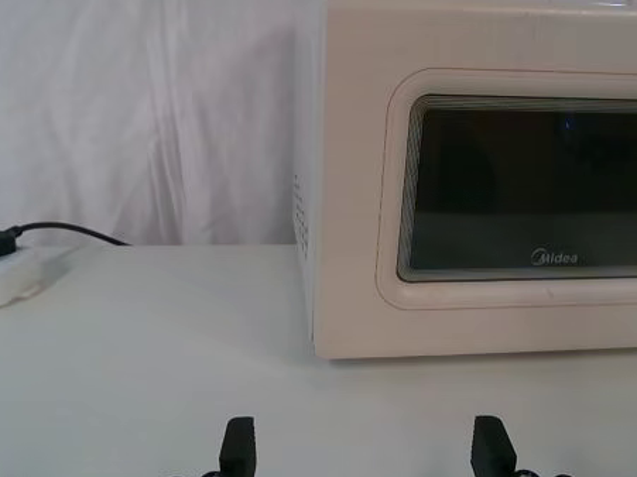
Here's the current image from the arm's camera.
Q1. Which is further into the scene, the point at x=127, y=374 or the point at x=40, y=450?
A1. the point at x=127, y=374

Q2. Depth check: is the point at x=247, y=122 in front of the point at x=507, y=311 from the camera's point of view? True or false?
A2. false

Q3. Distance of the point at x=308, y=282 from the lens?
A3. around 41.3 centimetres

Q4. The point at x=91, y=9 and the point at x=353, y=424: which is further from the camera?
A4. the point at x=91, y=9

